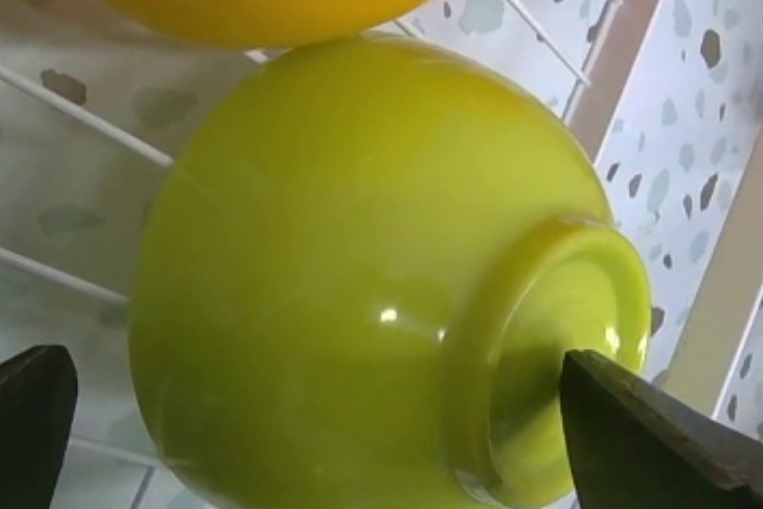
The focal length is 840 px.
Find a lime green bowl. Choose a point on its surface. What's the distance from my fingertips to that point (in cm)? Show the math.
Where the fingertips would meet: pixel (314, 361), depth ≈ 14.8 cm
Lime green bowl: pixel (382, 249), depth ≈ 13.4 cm
Forward = object depth − fingertip depth = 13.4 − 14.8 = -1.4 cm
Right of the fingertips ≈ 1.2 cm
Down from the fingertips ≈ -2.0 cm
Distance = √(forward² + right² + down²) = √((-1.4)² + 1.2² + (-2.0)²) = 2.7 cm
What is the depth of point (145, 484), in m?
0.220
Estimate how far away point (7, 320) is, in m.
0.185
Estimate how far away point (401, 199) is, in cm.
13.7
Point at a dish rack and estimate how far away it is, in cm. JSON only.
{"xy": [52, 290], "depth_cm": 19.1}
